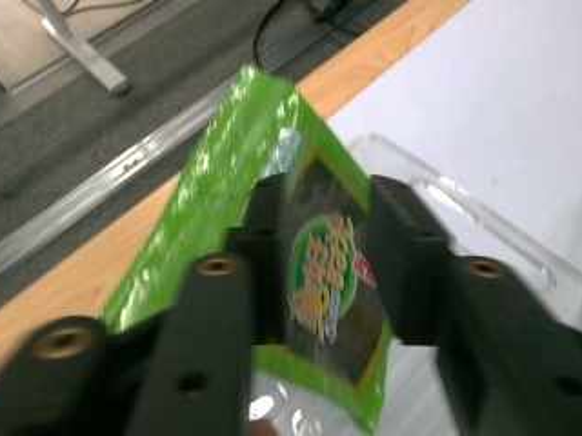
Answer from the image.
[request] Camera distance of the spot at pixel (410, 264) (mm)? Return JSON.
[reply] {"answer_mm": 81}
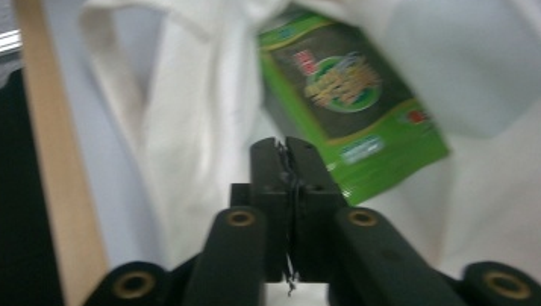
[request] Camera distance of the spot at pixel (411, 218) (mm)? Return JSON.
[reply] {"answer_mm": 220}
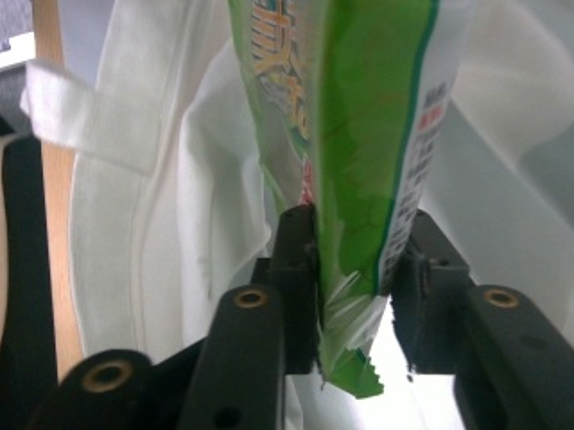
[request] Camera distance of the snack bag at (361, 108) (mm)? Return JSON.
[reply] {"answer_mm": 54}
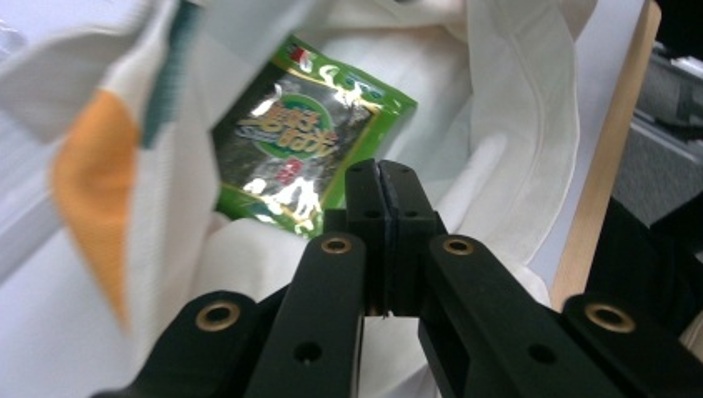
[request] Camera distance of the spot at pixel (77, 120) (mm)? Return JSON.
[reply] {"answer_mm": 131}
